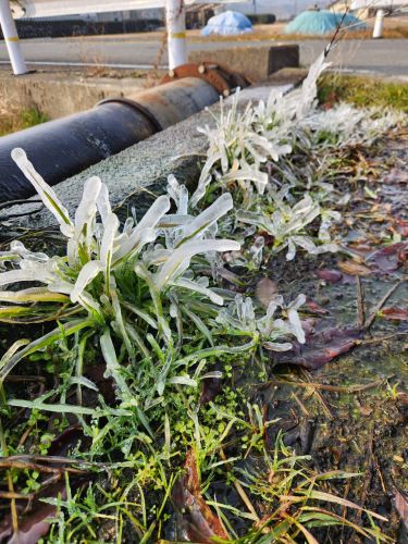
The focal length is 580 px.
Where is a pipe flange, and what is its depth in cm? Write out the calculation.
Position in the image: (209, 76)
Opposite edges: (170, 70), (249, 83)
Span in pixels = √((249 − 170)² + (83 − 70)²) = 80 px
Physical span ≈ 35.4 cm
Distance = focal length × physical span ÷ span in pixels = 580 × 35.4 ÷ 80 = 256.6 cm
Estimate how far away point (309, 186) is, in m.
1.699
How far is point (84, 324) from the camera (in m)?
1.176
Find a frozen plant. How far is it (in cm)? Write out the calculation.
Position in the image: (236, 151)
Opposite edges: (196, 205), (250, 103)
Span in pixels = √((250 − 196)² + (205 − 103)²) = 115 px
Physical span ≈ 32.0 cm
Distance = focal length × physical span ÷ span in pixels = 580 × 32.0 ÷ 115 = 161.4 cm
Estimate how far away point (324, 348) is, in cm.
124.8
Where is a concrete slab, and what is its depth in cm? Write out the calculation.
Position in the image: (251, 59)
Opposite edges: (188, 59), (298, 59)
Span in pixels = 298 − 188 = 110 px
Physical span ≈ 51.5 cm
Distance = focal length × physical span ÷ span in pixels = 580 × 51.5 ÷ 110 = 271.5 cm
